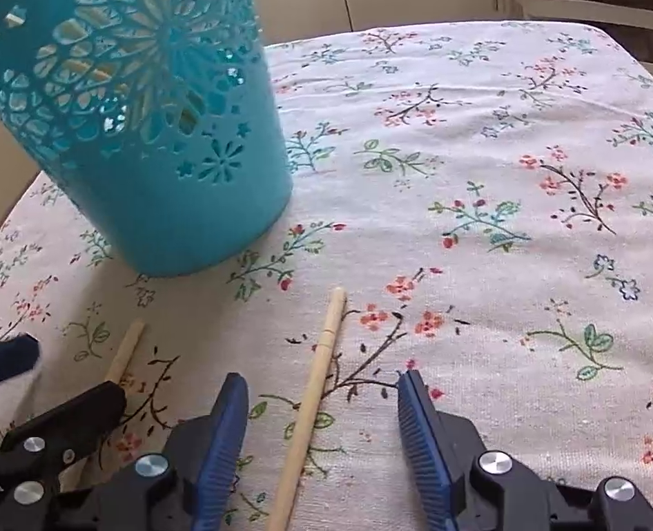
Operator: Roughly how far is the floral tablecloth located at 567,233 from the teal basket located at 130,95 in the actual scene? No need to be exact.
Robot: 17 cm
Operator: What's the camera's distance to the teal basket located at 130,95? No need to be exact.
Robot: 12 cm
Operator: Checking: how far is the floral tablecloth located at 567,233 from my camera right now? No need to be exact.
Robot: 15 cm
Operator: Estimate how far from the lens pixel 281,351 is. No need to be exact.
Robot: 15 cm
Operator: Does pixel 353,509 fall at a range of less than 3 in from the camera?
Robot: Nope
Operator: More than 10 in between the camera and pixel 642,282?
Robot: Nope
